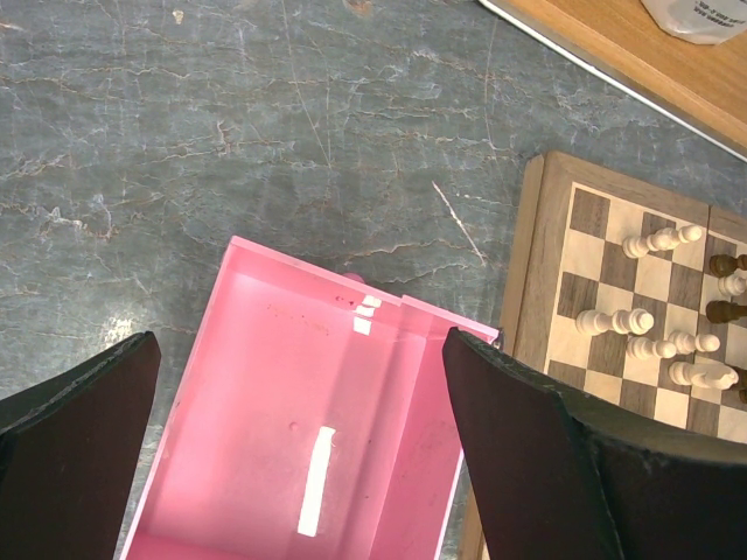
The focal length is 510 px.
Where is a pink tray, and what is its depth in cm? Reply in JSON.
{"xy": [307, 466], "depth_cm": 30.6}
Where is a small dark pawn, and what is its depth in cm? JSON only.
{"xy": [723, 263], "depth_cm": 37.0}
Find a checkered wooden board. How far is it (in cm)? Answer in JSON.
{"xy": [661, 282], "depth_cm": 35.9}
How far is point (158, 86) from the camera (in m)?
0.31
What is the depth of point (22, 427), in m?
0.08
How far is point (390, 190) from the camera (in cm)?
34.3
